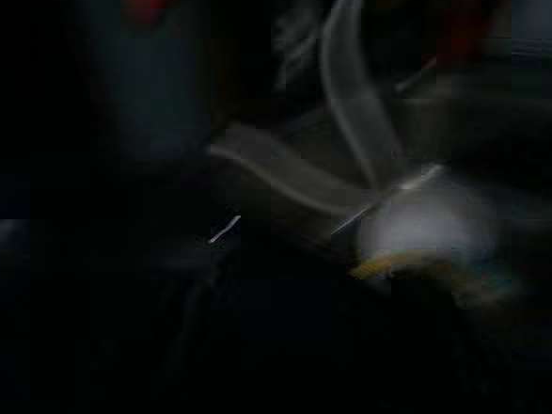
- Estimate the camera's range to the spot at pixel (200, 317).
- roughly 3.4 in
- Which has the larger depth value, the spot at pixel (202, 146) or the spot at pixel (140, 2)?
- the spot at pixel (202, 146)
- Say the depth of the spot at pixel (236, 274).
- roughly 7.8 in
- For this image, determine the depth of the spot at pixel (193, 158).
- roughly 16.4 in
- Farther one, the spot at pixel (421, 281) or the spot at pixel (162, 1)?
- the spot at pixel (162, 1)
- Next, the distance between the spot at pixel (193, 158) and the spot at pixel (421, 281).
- roughly 14.0 in
